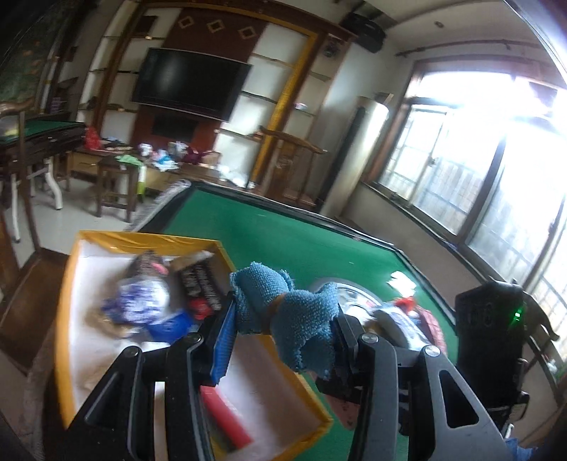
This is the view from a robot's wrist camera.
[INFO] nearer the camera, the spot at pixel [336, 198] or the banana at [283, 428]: Not in frame.
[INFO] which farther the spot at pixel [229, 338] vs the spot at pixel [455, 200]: spot at pixel [455, 200]
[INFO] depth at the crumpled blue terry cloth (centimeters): 9.1
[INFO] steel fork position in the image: Not in view.
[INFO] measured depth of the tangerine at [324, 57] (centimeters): No tangerine in this image.
